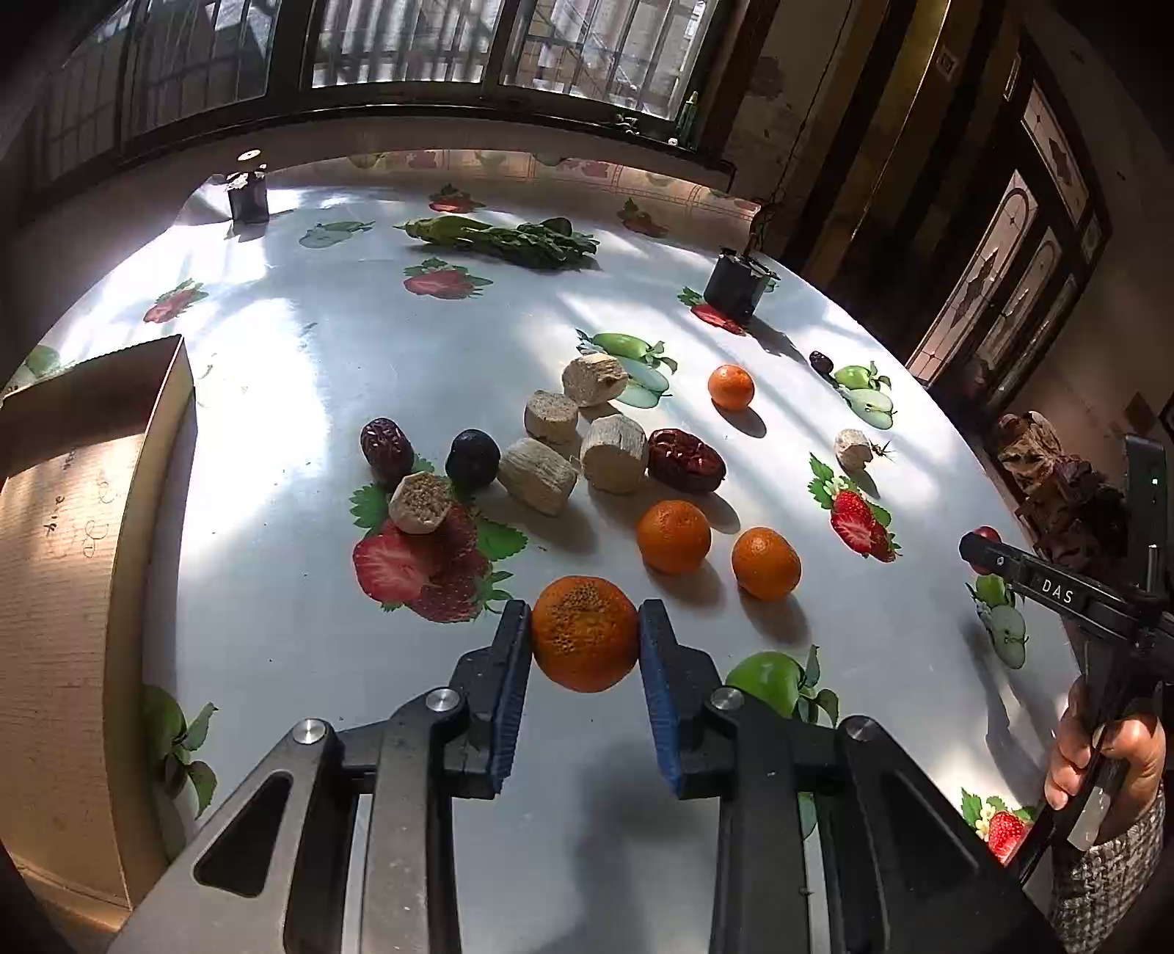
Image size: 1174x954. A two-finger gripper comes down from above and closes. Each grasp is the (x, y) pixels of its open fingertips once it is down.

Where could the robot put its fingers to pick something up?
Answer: [[667, 492], [674, 612]]

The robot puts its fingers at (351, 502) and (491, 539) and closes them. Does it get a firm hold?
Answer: Yes

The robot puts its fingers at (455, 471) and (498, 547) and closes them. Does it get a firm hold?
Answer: No

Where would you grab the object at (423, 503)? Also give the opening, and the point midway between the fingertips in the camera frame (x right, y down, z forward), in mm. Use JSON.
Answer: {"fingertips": [[362, 500], [481, 535]], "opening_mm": 56, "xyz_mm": [-70, 10, 183]}

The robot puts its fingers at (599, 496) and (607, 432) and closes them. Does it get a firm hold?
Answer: Yes

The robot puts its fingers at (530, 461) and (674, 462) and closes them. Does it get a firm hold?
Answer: No

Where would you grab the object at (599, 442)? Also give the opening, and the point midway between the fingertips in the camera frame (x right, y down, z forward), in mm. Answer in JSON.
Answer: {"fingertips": [[563, 434], [661, 496]], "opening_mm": 60, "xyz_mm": [13, -15, 229]}

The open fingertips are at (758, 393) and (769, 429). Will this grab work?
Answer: No

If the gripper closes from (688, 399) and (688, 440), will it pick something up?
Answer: No

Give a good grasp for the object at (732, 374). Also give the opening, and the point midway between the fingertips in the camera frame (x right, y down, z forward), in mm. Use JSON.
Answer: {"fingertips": [[693, 385], [759, 409]], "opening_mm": 54, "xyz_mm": [100, -69, 303]}

